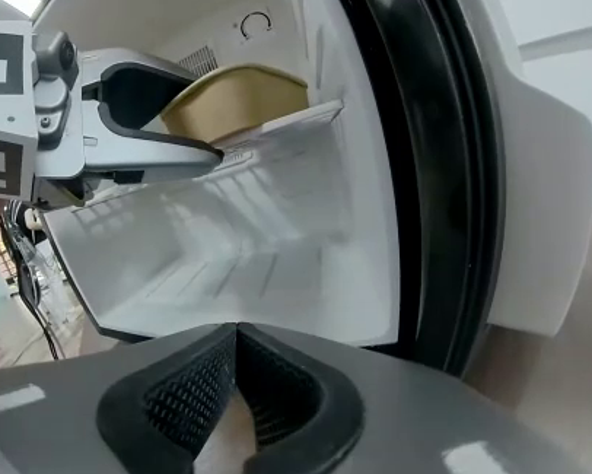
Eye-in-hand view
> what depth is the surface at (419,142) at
about 0.091 meters
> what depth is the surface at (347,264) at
about 0.277 meters
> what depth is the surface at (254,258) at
about 0.357 meters
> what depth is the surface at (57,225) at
about 0.191 meters
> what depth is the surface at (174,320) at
about 0.239 meters
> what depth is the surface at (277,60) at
about 0.263 meters
